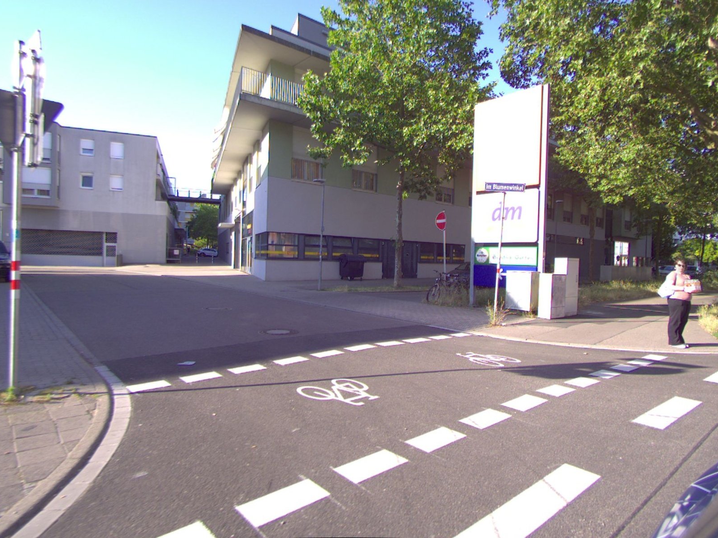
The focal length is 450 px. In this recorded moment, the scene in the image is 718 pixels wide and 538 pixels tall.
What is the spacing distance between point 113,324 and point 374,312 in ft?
20.3

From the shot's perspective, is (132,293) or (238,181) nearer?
(132,293)

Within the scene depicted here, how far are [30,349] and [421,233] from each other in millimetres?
25270

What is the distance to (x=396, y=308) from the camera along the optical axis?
41.9 feet

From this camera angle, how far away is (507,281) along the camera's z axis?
506 inches

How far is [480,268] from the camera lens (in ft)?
44.6

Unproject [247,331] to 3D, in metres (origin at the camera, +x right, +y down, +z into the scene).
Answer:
(-2.09, 1.13, 8.35)

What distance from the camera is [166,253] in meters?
42.7

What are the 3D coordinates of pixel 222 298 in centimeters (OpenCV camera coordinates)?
(-431, 91, 1399)

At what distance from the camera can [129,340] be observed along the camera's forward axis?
288 inches

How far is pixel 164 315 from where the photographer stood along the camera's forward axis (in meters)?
10.1

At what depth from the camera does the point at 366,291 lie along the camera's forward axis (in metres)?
18.4

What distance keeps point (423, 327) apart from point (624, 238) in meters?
52.5

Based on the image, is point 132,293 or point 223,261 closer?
point 132,293

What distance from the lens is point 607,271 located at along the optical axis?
120 feet

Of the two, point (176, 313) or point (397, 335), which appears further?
point (176, 313)

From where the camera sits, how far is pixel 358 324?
384 inches

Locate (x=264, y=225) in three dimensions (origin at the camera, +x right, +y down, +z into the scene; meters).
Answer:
(-4.85, -2.15, 22.83)

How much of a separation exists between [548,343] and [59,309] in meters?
11.2

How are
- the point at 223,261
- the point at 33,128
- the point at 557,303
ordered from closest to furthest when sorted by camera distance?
the point at 33,128 → the point at 557,303 → the point at 223,261

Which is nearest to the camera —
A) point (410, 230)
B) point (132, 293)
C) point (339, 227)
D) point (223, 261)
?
point (132, 293)

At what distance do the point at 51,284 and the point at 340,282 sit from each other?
12.5m

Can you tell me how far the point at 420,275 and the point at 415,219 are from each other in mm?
3624
